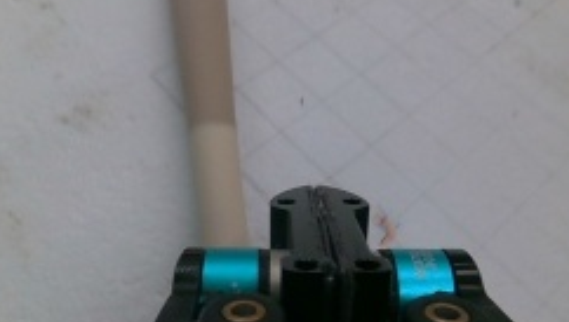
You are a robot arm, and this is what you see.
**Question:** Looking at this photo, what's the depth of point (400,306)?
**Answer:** Around 7.5 centimetres

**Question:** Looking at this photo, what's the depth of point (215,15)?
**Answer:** Around 19.6 centimetres

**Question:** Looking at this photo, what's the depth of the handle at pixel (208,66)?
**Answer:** Around 18.4 centimetres

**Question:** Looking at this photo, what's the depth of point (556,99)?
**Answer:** Around 19.0 centimetres

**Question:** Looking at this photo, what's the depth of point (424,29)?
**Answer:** Around 20.4 centimetres

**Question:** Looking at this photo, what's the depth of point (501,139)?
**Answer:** Around 17.9 centimetres

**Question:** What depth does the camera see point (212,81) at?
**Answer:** Around 18.1 centimetres

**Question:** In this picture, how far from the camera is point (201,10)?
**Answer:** Around 19.6 centimetres

